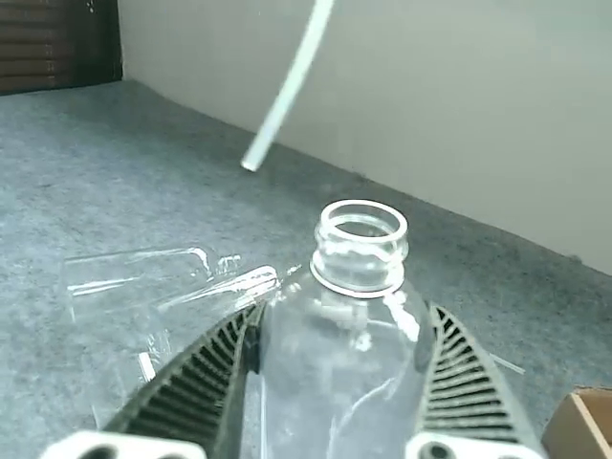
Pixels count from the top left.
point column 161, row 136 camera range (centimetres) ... 56
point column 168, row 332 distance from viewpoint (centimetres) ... 28
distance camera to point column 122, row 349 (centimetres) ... 26
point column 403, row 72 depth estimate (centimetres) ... 47
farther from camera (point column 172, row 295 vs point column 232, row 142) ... point column 232, row 142
